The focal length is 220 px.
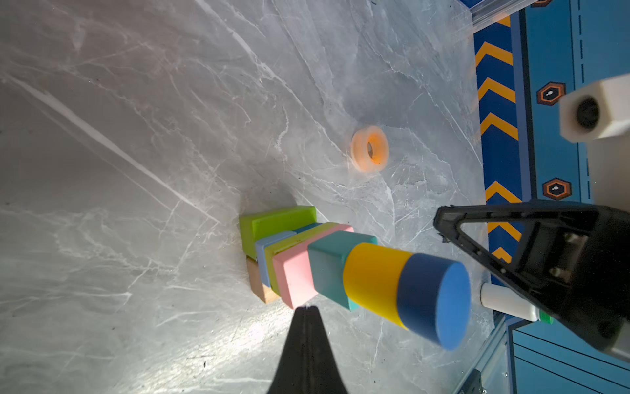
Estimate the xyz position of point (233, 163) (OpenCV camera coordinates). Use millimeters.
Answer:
(-62, -24, 187)

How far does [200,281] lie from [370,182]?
0.216 meters

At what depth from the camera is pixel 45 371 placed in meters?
0.124

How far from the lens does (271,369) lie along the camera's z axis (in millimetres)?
203

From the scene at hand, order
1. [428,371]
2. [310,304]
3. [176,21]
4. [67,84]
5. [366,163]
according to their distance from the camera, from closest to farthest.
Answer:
1. [67,84]
2. [176,21]
3. [310,304]
4. [366,163]
5. [428,371]

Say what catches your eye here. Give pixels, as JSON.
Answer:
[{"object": "orange tape ring", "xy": [370, 148]}]

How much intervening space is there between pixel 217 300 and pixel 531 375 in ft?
2.766

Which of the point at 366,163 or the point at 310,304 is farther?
the point at 366,163

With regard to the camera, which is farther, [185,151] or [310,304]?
[310,304]

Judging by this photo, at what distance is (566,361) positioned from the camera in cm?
51.8

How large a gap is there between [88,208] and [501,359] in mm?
872

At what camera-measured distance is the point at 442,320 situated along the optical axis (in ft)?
0.252

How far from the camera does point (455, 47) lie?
1.472 feet

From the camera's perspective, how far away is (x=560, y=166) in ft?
1.595

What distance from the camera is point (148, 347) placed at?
0.151m

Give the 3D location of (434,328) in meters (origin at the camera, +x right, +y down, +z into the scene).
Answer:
(0.044, 0.043, 0.075)

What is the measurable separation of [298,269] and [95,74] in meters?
0.170

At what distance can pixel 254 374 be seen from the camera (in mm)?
194
